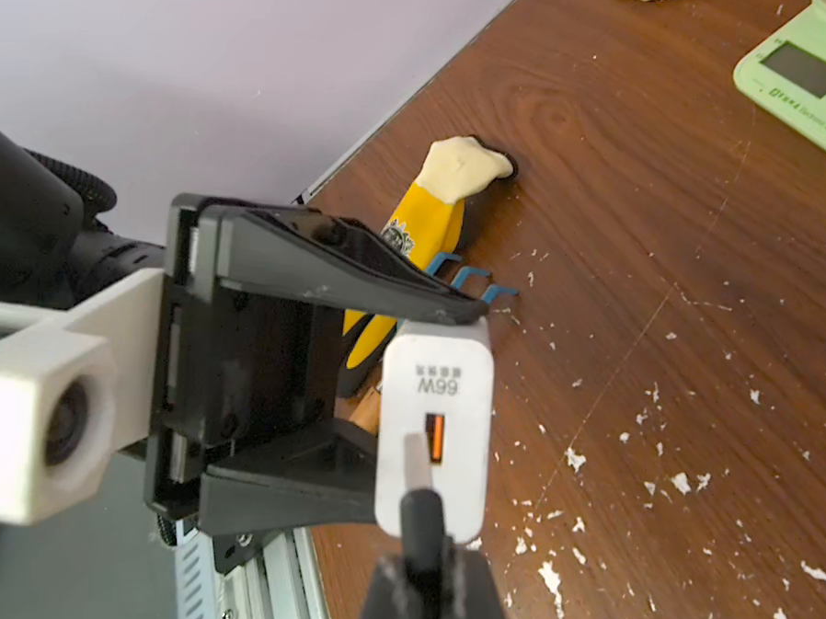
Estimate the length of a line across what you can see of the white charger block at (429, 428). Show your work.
Actual size ~ 2.9 cm
Edge pixels: (380, 426), (490, 431)
Size in the image = sqrt((490 - 380)**2 + (431 - 426)**2) = 110 px
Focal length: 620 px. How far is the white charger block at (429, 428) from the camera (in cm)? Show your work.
Depth = focal length * actual size / size in the image = 620 * 2.9 / 110 = 16.3 cm
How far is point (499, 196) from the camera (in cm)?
51.6
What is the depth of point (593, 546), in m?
0.333
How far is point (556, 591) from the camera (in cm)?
33.2
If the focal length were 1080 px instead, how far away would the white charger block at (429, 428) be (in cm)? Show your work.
Depth = focal length * actual size / size in the image = 1080 * 2.9 / 110 = 28.5 cm
